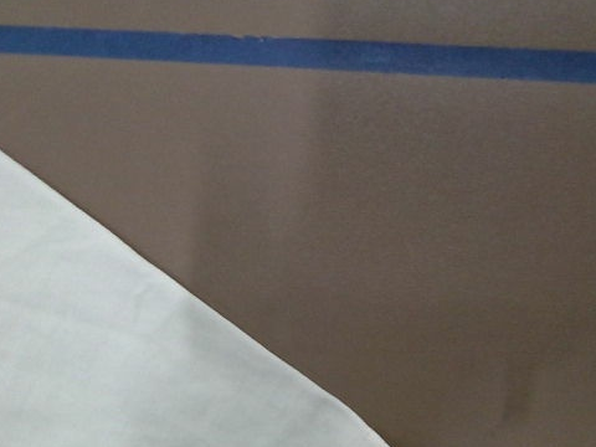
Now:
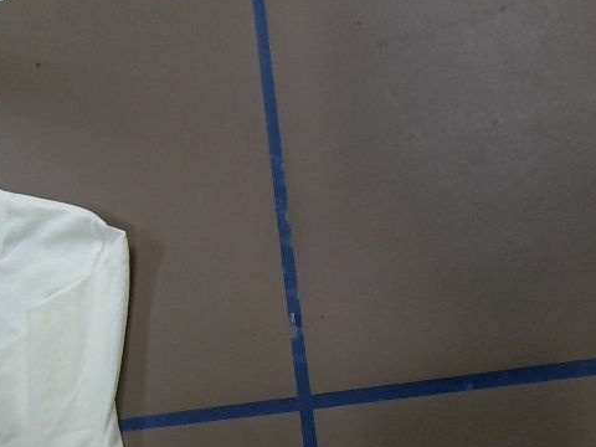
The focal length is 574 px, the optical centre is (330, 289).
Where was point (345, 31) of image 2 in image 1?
out of view
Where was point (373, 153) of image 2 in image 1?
out of view
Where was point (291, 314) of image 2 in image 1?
out of view
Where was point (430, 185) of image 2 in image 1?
out of view
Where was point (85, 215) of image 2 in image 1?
out of view
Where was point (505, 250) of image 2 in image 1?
out of view
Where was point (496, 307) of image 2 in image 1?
out of view
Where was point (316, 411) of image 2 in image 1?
out of view
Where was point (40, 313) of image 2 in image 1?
out of view
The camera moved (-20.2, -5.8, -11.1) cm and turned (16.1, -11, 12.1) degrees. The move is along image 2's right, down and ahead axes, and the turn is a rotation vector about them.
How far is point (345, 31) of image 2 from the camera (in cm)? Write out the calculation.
In image 1: out of view, so can't triangulate
Depth ≈ 42.0 cm
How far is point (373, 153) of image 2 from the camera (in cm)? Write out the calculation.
In image 1: out of view, so can't triangulate
Depth ≈ 40.2 cm
